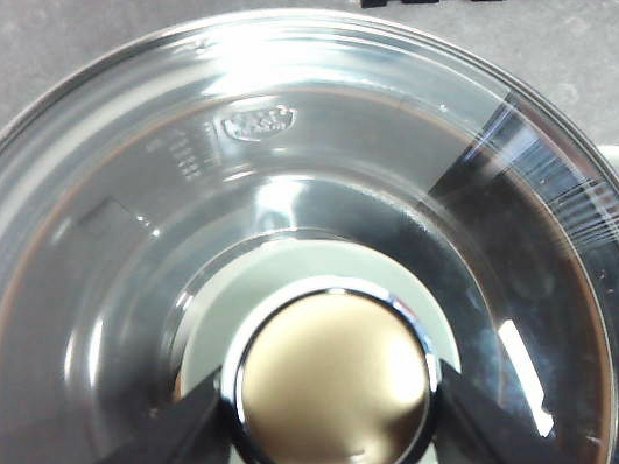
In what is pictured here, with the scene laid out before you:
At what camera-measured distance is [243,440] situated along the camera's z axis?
0.103 metres

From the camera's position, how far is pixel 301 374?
0.105 m

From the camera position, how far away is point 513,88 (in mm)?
182

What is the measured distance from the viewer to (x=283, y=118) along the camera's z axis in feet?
0.663

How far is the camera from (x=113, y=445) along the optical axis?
22.2cm

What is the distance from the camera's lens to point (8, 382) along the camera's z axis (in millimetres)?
179

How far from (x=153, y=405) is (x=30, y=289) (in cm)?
8.9

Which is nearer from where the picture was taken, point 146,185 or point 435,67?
point 435,67

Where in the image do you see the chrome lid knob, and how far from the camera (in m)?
(331,392), 0.105 m

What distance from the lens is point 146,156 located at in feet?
0.640

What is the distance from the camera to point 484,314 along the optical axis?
243 millimetres

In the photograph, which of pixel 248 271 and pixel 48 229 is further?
pixel 48 229

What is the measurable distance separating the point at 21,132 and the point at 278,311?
112 mm

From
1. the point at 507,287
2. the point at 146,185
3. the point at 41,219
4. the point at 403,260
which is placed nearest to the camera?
the point at 41,219

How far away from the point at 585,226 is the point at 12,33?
13.05 inches

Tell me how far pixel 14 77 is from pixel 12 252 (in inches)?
7.68

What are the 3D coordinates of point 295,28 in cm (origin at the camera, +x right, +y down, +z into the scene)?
(-0.5, -6.8, 18.0)

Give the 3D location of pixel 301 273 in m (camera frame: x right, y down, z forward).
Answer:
(-0.002, 0.010, 0.130)
